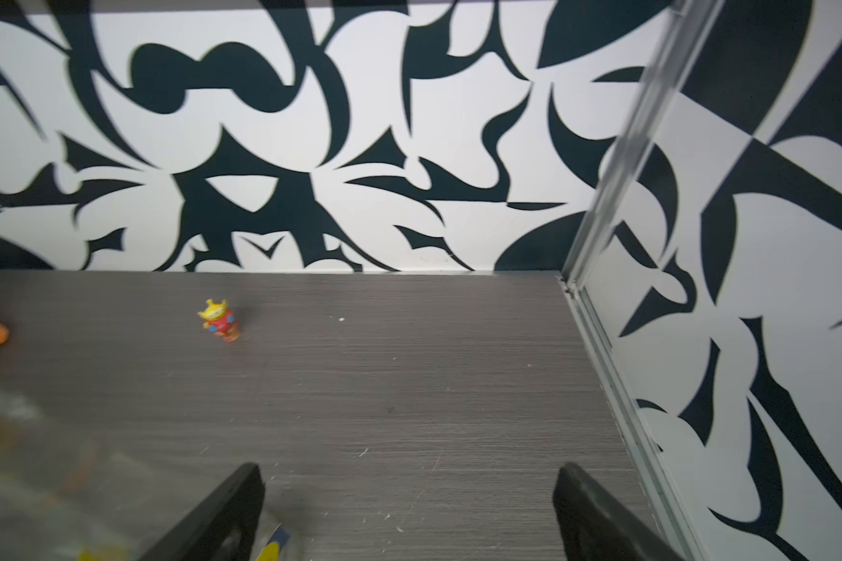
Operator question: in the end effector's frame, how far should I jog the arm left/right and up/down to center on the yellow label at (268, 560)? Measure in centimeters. Left: 11.5 cm and down: 20.2 cm.
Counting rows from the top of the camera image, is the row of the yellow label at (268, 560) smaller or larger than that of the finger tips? Larger.
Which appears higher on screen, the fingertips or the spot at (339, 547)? The fingertips.
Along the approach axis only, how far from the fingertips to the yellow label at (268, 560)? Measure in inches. Approx. 3.0 in.
